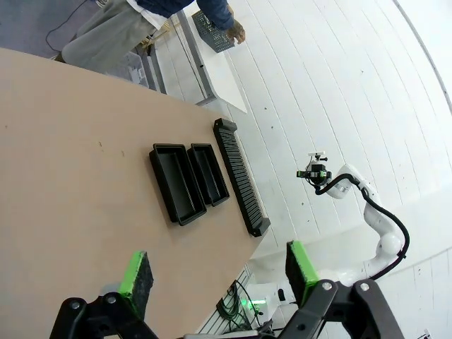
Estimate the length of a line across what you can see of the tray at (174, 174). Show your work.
Real size ≈ 19.1 cm
Edge pixels: (164, 144), (191, 221)
Size in pixels = √((191 - 164)² + (221 - 144)²) = 82 px
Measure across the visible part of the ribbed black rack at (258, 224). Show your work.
Real size ≈ 47.4 cm
Edge pixels: (221, 119), (261, 235)
Size in pixels = √((261 - 221)² + (235 - 119)²) = 123 px
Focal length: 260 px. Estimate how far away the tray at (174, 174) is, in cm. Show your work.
Depth = focal length · real size / size in pixels = 260 · 19.1 / 82 = 60.6 cm
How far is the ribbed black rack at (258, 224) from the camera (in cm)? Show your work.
Depth = focal length · real size / size in pixels = 260 · 47.4 / 123 = 100.2 cm
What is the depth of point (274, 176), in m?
2.139
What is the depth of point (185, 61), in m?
2.436
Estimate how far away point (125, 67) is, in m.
2.073
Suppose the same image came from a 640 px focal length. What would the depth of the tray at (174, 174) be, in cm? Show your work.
Depth = focal length · real size / size in pixels = 640 · 19.1 / 82 = 149.1 cm
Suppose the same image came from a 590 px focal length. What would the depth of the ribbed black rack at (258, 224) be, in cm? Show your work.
Depth = focal length · real size / size in pixels = 590 · 47.4 / 123 = 227.4 cm
